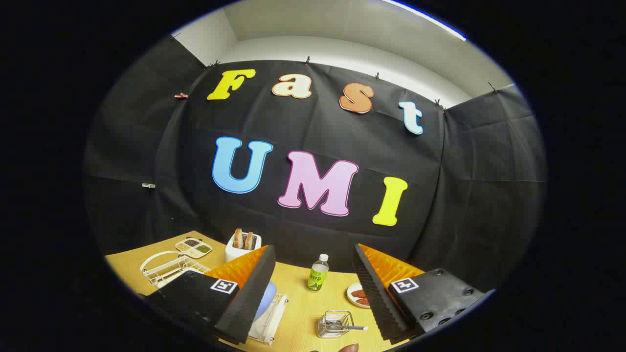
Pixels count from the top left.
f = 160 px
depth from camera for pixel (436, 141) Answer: about 83 cm
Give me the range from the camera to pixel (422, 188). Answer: about 83 cm
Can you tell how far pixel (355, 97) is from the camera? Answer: about 79 cm
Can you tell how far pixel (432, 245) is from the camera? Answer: about 73 cm
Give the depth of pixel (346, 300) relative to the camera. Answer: about 44 cm
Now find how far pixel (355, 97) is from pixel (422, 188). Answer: about 74 cm
